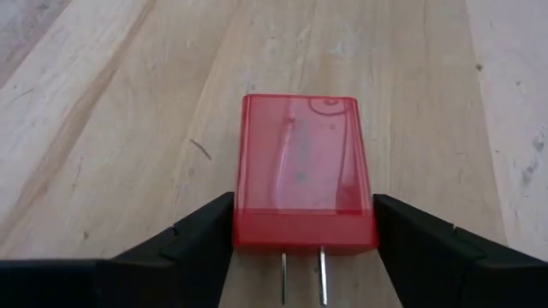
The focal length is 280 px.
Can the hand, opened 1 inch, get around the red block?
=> no
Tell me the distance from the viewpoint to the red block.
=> 3 inches
